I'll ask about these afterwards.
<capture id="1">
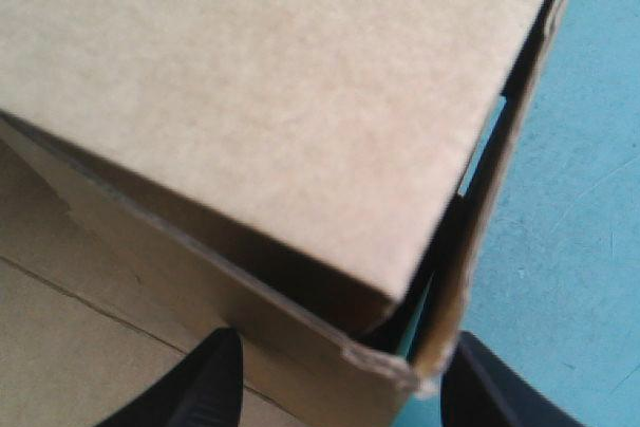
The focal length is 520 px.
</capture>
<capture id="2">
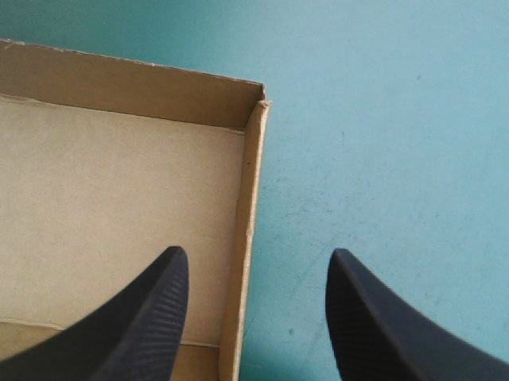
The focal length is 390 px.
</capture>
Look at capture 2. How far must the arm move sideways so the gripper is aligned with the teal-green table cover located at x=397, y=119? Right by 0.122 metres
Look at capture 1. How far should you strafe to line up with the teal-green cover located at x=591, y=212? Right by 0.128 metres
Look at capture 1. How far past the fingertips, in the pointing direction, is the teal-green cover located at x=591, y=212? 0.150 metres
